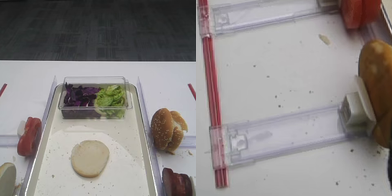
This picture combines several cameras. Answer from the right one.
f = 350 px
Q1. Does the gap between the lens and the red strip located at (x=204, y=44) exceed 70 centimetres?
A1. No.

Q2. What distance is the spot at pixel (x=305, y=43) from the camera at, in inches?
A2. Depth: 14.3 inches.

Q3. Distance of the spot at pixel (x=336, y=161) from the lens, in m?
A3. Its depth is about 0.321 metres.

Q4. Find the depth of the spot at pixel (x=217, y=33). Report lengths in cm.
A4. Looks like 37.0 centimetres.

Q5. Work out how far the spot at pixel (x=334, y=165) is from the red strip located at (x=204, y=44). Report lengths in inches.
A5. approx 7.1 inches

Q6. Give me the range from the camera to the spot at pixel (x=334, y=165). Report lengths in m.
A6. It's 0.320 metres away.

